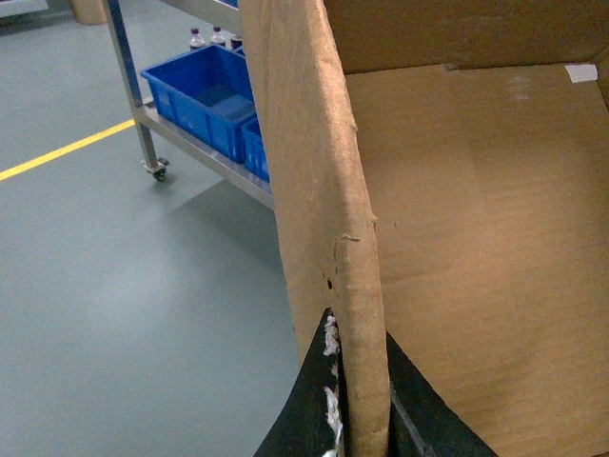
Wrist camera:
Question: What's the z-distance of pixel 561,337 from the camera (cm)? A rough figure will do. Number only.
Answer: 27

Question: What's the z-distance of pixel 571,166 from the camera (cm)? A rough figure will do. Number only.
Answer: 31

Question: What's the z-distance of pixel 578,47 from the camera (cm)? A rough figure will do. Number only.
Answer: 31

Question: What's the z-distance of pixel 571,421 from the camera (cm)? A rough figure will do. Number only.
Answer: 25

